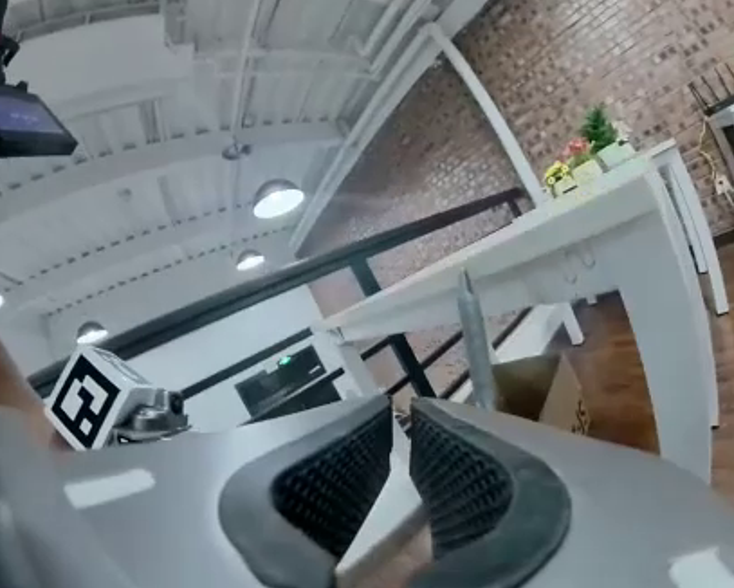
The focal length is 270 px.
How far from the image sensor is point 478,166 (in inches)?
76.21

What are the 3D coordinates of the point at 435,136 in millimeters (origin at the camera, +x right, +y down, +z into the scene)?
(583, -1400, 2120)

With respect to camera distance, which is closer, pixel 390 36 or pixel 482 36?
pixel 482 36

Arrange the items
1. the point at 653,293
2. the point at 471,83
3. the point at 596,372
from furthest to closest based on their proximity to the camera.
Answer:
the point at 471,83 → the point at 596,372 → the point at 653,293

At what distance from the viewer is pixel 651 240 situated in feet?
0.388

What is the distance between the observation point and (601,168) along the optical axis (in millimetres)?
798

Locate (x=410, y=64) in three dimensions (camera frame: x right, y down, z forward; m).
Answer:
(0.327, -2.029, 1.906)

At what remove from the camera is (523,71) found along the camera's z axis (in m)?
1.294

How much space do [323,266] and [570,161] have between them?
3.501 ft

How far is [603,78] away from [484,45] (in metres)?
0.899

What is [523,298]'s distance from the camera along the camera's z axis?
0.747ft

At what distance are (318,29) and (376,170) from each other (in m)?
1.564

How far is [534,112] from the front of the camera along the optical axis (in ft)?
4.550

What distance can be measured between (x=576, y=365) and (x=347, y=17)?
286.6cm

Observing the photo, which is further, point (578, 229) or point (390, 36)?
point (390, 36)

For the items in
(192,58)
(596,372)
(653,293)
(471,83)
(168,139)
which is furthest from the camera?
(168,139)

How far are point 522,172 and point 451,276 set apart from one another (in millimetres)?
1830

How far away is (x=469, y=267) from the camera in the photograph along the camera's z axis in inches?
9.20

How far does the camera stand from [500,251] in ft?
0.660

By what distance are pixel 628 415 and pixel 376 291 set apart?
3.271ft

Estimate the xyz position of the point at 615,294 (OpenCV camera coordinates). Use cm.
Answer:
(150.5, 3.8, 126.1)

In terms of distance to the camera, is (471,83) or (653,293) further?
(471,83)

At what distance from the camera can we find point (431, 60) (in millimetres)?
1758
